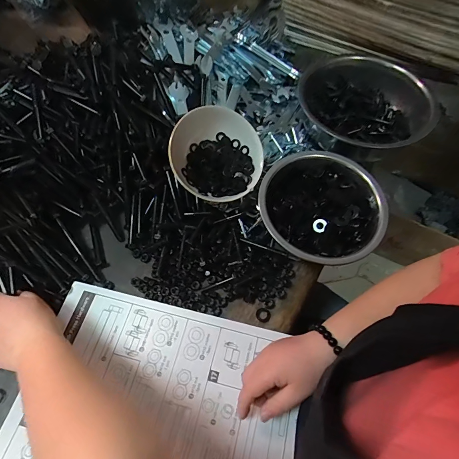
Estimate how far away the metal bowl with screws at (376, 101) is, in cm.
54.2
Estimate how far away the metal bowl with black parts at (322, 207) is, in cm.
45.3
